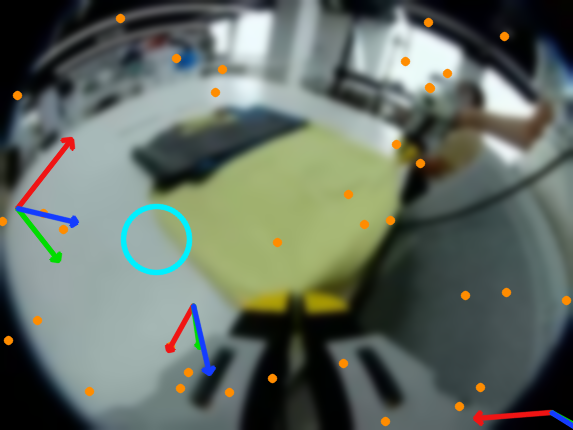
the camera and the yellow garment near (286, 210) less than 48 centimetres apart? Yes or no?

yes

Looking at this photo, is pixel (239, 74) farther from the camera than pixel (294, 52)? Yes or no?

no

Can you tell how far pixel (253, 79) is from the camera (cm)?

80.7 centimetres

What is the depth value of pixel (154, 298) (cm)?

11.4 centimetres

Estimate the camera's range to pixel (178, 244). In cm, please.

15.2 centimetres

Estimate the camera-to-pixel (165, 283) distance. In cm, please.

12.6 centimetres

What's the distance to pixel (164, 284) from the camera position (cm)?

12.5 centimetres

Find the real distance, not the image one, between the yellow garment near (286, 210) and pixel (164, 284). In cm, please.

14.0 centimetres

